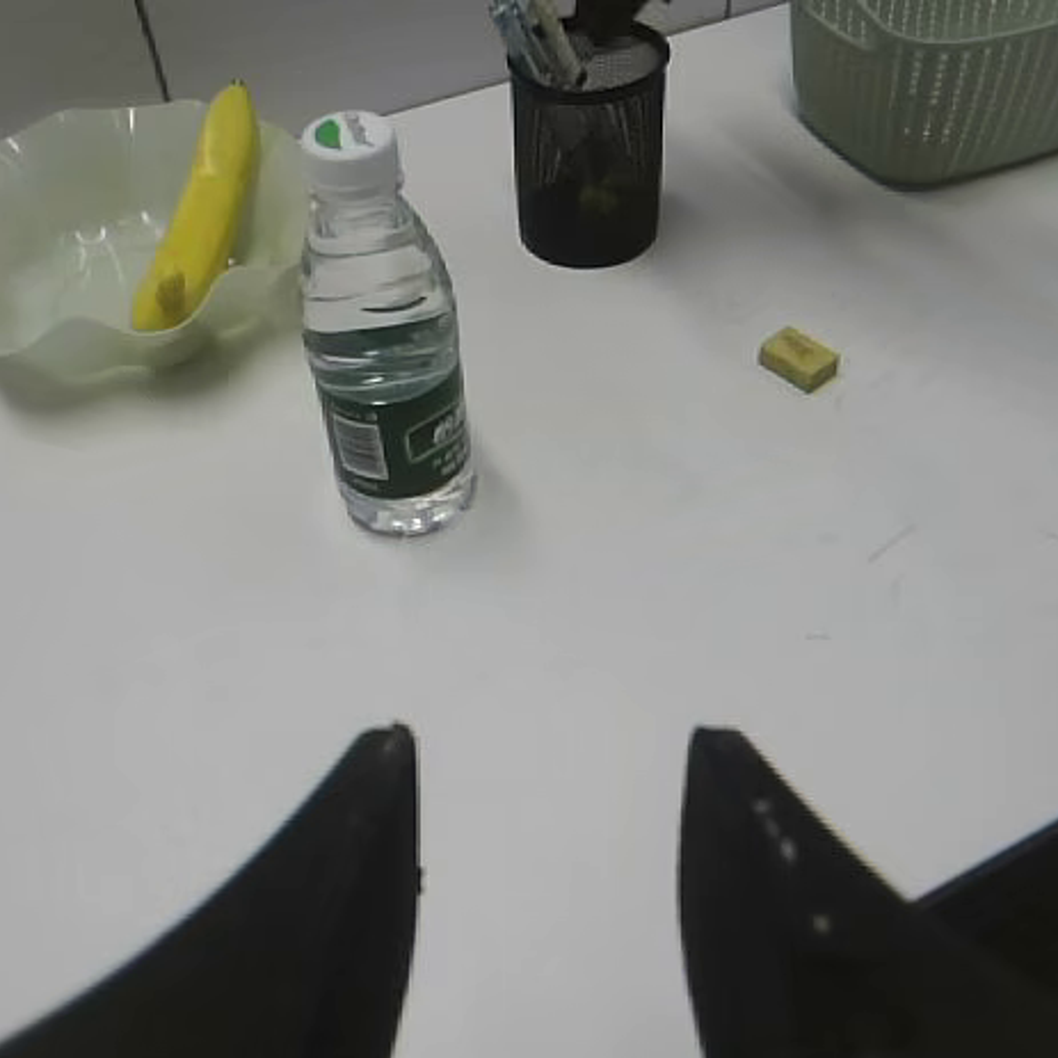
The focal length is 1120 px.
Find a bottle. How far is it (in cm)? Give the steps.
Position in the image: (380, 337)
Edge pixels: (306, 331), (455, 315)
Size in pixels = sqrt((455 - 306)^2 + (331 - 315)^2) = 150 px
Physical size ≈ 5.4 cm
Distance = focal length * physical size / size in pixels = 1120 * 5.4 / 150 = 40.3 cm
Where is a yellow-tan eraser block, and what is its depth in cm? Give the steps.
Position in the image: (791, 355)
Edge pixels: (767, 341), (830, 378)
Size in pixels = sqrt((830 - 767)^2 + (378 - 341)^2) = 73 px
Physical size ≈ 3.4 cm
Distance = focal length * physical size / size in pixels = 1120 * 3.4 / 73 = 52.2 cm
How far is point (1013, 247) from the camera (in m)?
0.59
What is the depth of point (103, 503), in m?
0.49
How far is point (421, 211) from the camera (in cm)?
64.7
